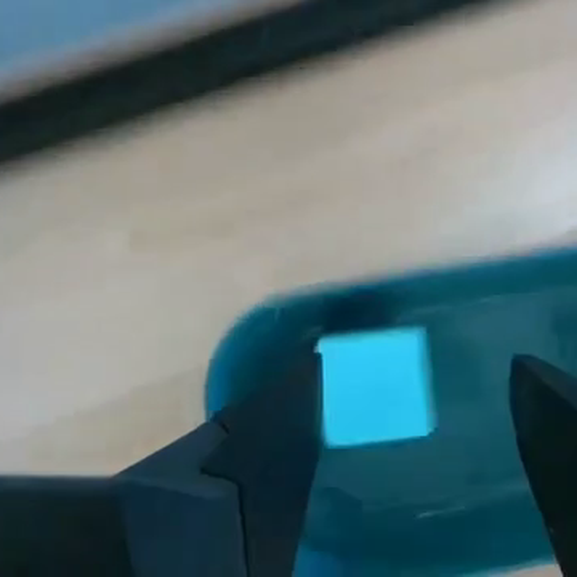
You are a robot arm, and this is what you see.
How far past the fingertips, in the pointing direction, is the pale teal block at [375, 385]?
=> Around 4.8 centimeters
Which vertical way does the arm shift, in its camera's picture, to aim straight at the pale teal block at [375, 385]?
=> Down
What's the sideways correction so the jaws line up with the pale teal block at [375, 385]?
=> Left by 0.8 centimeters
